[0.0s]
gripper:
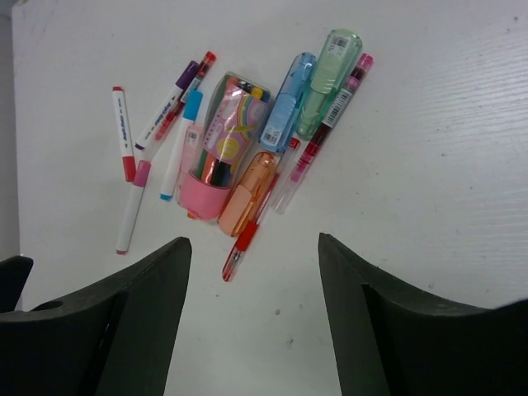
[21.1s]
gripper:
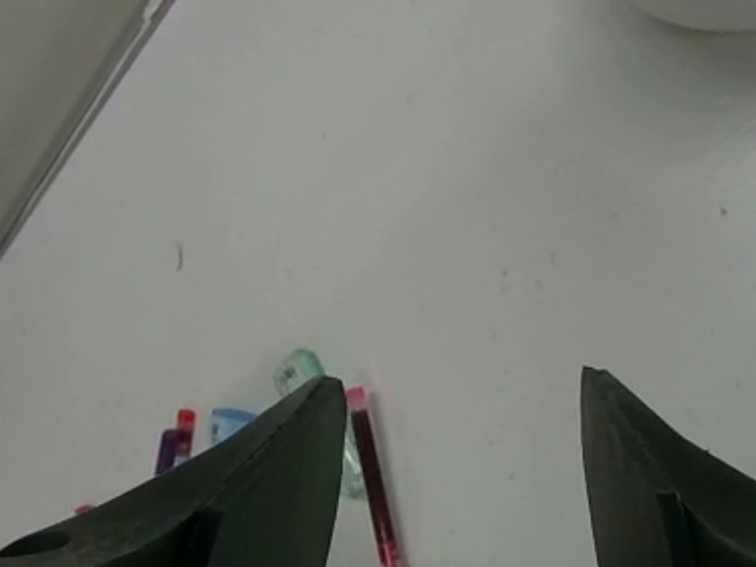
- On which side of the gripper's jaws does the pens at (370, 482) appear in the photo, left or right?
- Left.
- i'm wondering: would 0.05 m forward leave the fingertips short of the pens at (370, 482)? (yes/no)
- Yes.
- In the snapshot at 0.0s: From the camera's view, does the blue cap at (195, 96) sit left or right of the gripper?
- Left.
